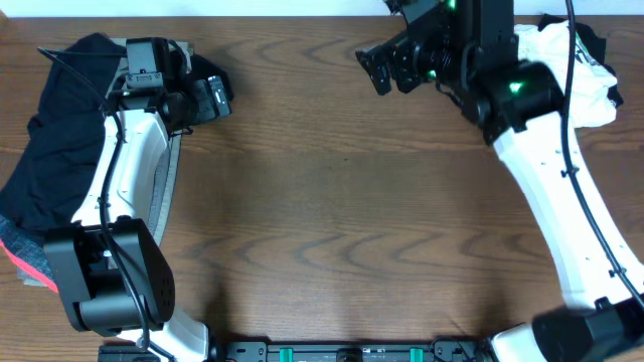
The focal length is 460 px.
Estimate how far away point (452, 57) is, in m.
0.532
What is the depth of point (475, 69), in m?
0.486
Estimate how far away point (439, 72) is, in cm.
55.1
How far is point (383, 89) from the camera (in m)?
0.622
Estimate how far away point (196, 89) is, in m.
0.757
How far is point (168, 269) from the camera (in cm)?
51.4
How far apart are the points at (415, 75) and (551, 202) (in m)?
0.252
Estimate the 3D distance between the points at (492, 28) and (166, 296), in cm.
44.1
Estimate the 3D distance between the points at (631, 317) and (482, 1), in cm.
34.2
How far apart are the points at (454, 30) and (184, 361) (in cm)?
55.3
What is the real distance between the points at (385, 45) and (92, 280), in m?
0.434
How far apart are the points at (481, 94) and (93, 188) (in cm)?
41.6
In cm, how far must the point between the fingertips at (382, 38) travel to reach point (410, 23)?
4.7
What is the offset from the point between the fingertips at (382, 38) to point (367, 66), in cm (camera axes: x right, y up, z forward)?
-2.5, -4.8, -2.7
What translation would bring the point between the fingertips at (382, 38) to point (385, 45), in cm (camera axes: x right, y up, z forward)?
-0.8, -3.6, -8.9
